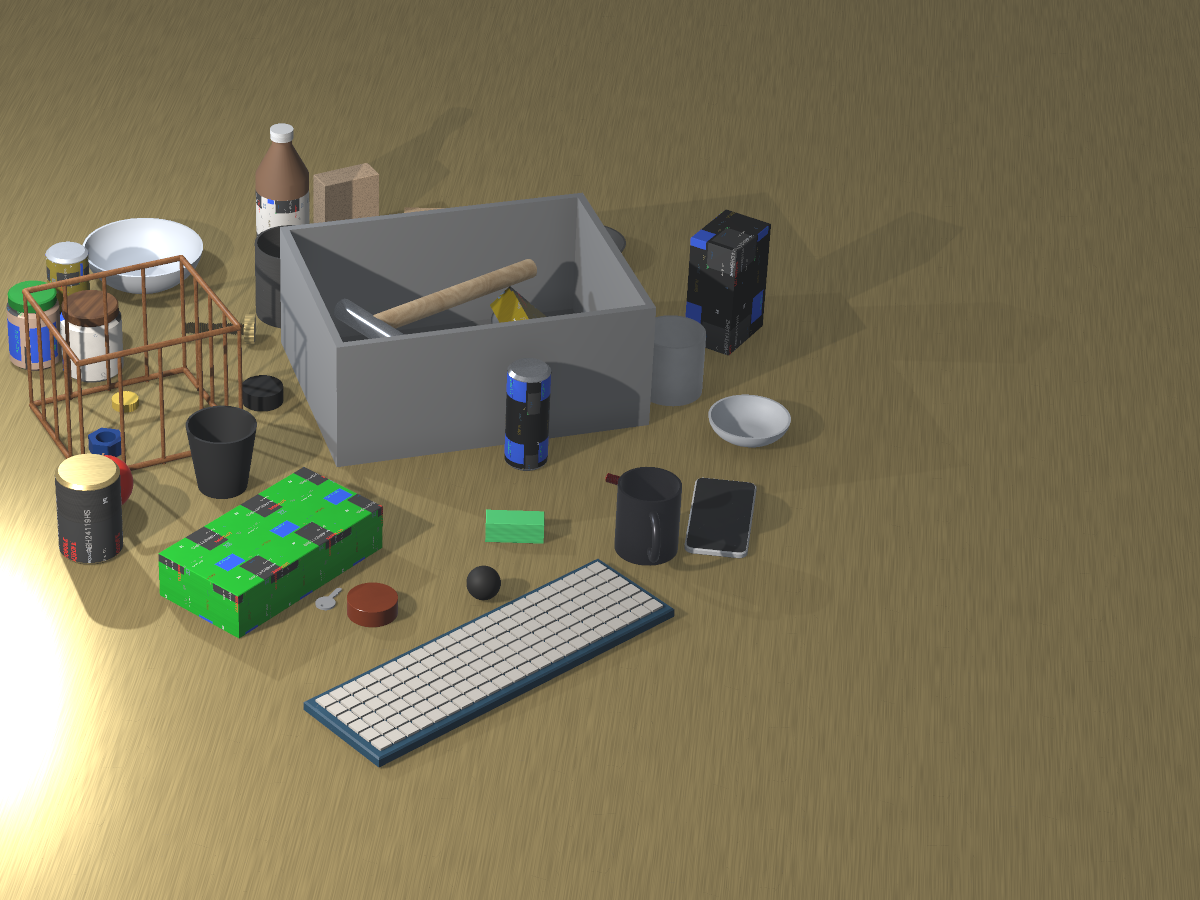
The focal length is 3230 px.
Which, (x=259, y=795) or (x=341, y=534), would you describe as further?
(x=341, y=534)

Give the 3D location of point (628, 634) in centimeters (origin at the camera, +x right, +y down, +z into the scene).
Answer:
(3.2, 20.8, 364.8)

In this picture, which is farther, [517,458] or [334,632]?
[517,458]

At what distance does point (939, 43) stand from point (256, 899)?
221.8cm

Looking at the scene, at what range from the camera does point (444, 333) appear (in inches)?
152.39

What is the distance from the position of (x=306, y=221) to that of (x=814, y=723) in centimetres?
111.8

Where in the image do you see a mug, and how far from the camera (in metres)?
[677, 361], 4.039 metres

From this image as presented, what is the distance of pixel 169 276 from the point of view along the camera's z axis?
4.203 metres

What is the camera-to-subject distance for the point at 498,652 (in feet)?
11.800

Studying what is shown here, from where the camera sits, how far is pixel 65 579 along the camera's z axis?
3.706 meters

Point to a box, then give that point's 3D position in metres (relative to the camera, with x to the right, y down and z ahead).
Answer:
[346, 193], at (-0.341, -0.345, 4.351)

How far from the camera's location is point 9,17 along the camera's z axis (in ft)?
16.152

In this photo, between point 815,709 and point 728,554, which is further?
point 728,554

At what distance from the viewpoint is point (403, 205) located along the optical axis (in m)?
4.482

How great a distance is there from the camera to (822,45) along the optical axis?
496.5 cm

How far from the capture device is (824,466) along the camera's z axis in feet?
13.038

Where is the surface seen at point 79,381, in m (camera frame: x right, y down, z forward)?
(-0.611, -0.080, 3.793)

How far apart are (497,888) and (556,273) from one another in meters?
1.155

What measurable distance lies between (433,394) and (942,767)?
32.33 inches
